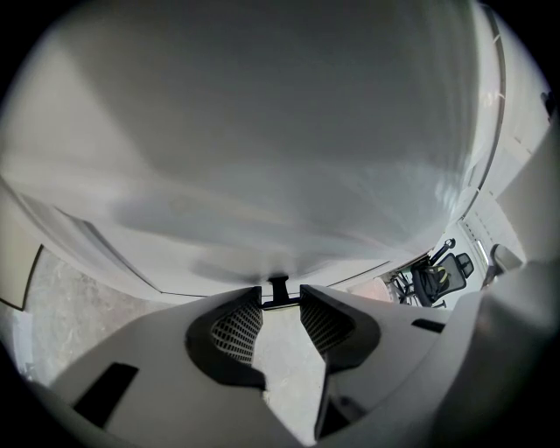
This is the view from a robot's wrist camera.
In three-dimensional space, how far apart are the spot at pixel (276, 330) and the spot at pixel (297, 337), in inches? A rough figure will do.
Close to 5in.
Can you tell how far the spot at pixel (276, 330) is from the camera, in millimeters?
Estimated at 505mm.
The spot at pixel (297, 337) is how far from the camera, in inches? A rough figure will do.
Maybe 21in.
